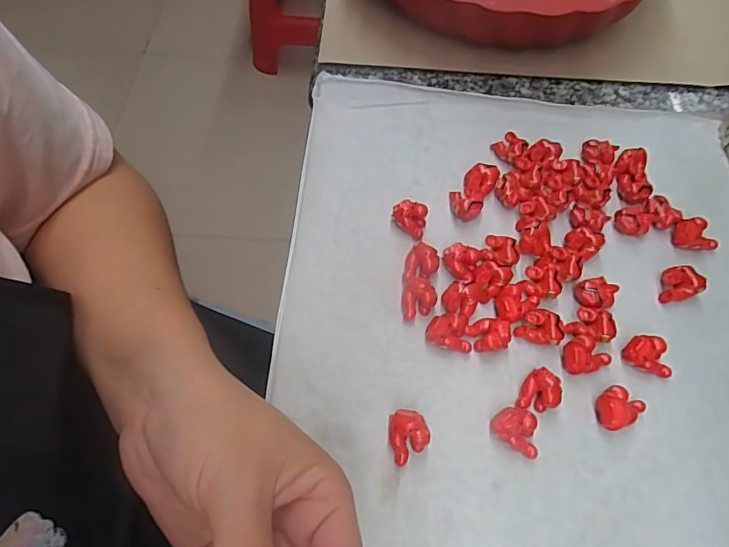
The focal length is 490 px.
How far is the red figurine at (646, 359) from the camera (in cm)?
24.9
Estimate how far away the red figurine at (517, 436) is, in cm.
23.1
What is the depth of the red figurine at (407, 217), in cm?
28.5
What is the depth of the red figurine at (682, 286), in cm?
26.8
